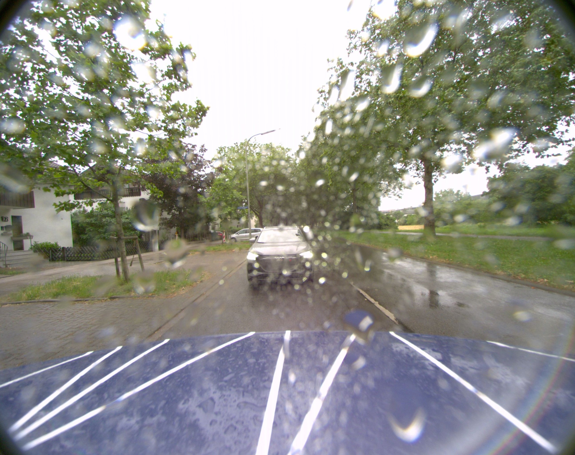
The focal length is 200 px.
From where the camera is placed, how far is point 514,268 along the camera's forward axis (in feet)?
19.5

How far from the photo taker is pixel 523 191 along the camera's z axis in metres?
22.2

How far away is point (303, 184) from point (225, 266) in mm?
30529

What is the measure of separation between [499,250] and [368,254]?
5243 mm

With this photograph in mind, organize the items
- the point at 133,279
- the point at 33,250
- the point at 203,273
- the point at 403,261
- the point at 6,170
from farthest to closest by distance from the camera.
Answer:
the point at 33,250 > the point at 403,261 > the point at 203,273 > the point at 133,279 > the point at 6,170

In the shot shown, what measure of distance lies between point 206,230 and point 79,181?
24.5 metres

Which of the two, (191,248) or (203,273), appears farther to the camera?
(191,248)

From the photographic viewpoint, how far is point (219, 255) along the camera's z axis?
527 inches

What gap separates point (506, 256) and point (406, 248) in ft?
13.3

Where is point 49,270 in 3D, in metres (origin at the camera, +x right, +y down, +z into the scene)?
(-11.65, 1.98, 9.83)

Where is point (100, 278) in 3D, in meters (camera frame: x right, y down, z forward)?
(-6.67, 1.73, 7.15)

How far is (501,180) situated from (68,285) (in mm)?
36140

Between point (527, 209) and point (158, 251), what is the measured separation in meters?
35.9

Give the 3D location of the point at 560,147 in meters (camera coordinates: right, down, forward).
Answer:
(13.33, -4.02, 9.91)

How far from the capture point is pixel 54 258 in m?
12.3

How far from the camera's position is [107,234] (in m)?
15.6

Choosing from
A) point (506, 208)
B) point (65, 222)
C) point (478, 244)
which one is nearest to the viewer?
point (478, 244)

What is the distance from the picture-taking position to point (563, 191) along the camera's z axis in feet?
61.1

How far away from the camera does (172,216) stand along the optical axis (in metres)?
23.9

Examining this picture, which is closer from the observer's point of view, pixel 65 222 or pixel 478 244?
pixel 478 244

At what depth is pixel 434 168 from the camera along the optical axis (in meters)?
12.4

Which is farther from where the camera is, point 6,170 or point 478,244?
point 478,244

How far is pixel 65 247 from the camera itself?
1472 cm
